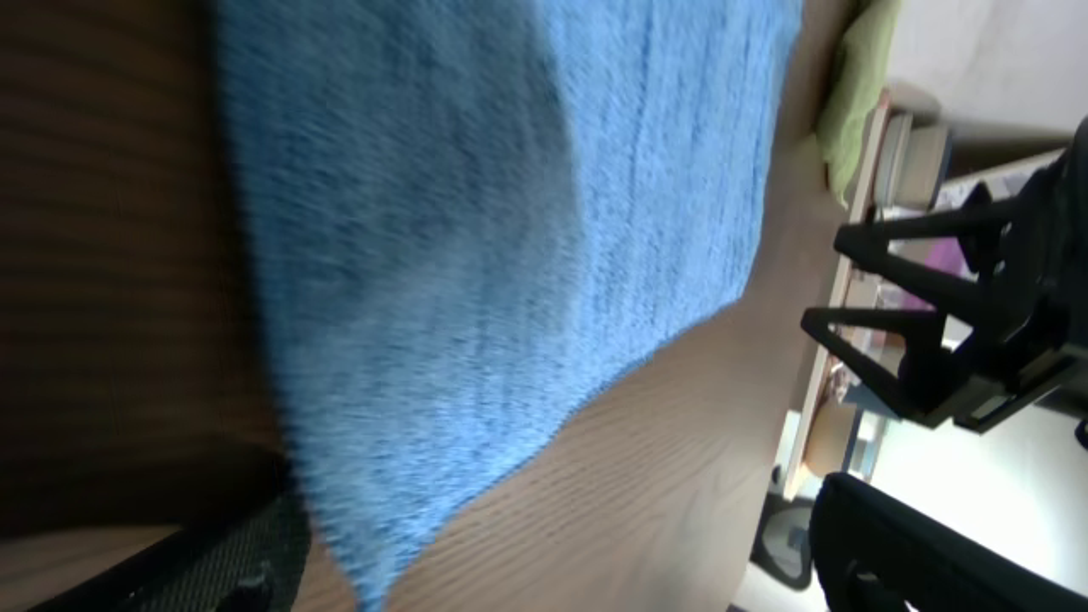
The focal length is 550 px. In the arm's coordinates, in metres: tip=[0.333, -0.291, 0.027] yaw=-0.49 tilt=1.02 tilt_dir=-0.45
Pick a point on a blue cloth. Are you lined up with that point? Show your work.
Blue cloth: pixel (500, 152)
Spot straight below the gripper: (400, 436)
Offset right in the image ≈ 0.037 m
Offset up in the image ≈ 0.052 m
Image right, in the arm's axes = (cos(yaw), sin(yaw)) = (cos(-0.49), sin(-0.49)) = (0.882, -0.471)
Image up, in the arm's axes = (-sin(yaw), cos(yaw)) = (0.471, 0.882)
Move = offset right × image right + offset up × image up = 0.037 × (0.882, -0.471) + 0.052 × (0.471, 0.882) = (0.057, 0.028) m
Target = tip + move = (0.333, -0.291) + (0.057, 0.028) = (0.390, -0.263) m
Length of the move = √(0.057² + 0.028²) = 0.064 m
Lined up (within 0.02 m)? 0.064 ≥ 0.02, so no
